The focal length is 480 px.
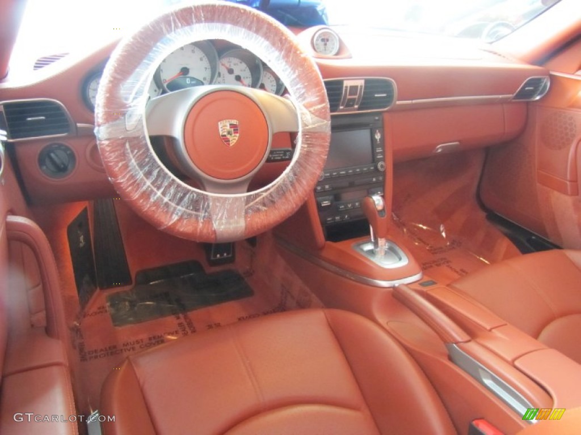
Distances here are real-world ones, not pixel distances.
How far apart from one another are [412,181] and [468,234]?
378mm

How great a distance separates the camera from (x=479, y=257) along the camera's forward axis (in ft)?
7.27

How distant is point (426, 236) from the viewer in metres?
2.33

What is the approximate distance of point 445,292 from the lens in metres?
1.31

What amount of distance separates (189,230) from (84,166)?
0.51m

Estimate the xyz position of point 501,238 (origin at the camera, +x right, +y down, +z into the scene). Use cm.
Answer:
(98, 10, 222)

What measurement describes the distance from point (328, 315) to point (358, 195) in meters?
0.56

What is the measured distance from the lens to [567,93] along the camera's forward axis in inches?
76.1

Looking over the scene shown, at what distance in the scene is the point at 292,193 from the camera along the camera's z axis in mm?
1073

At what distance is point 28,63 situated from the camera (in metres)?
1.23

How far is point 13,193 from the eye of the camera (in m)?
1.13

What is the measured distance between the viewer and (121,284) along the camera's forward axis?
5.88ft

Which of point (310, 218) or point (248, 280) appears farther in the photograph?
point (248, 280)

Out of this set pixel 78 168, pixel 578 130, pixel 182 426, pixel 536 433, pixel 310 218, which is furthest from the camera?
pixel 578 130

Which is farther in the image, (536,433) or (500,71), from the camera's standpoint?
(500,71)

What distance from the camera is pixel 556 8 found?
1987 mm

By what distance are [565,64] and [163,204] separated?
71.0 inches

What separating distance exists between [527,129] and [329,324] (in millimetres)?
1479

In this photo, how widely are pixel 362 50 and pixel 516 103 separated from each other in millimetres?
794

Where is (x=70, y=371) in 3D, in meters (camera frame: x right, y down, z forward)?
(-0.44, 0.31, 0.96)

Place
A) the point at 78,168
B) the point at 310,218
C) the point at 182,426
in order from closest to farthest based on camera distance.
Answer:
the point at 182,426
the point at 78,168
the point at 310,218

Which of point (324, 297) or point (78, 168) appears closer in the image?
point (78, 168)

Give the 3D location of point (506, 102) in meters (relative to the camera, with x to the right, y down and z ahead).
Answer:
(0.92, -0.49, 2.04)
